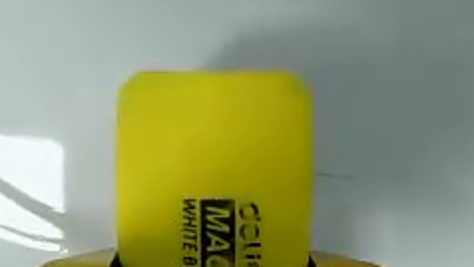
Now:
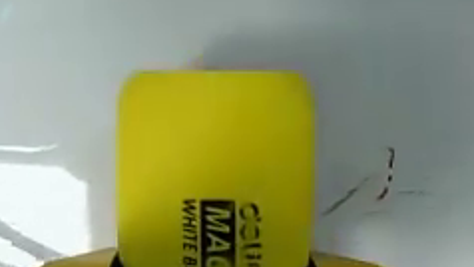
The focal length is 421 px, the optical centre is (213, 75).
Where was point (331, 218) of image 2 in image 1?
hidden
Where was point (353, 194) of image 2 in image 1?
hidden
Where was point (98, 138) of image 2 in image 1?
[79, 115]
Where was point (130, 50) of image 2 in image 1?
[115, 35]
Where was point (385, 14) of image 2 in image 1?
[361, 19]
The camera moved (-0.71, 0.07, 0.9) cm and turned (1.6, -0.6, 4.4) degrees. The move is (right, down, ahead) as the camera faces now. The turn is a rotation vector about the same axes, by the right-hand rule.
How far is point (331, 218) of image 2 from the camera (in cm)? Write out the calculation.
In image 1: hidden, so can't triangulate
Estimated depth ≈ 14.7 cm
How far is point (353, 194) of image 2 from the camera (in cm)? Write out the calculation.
In image 1: hidden, so can't triangulate
Estimated depth ≈ 14.7 cm
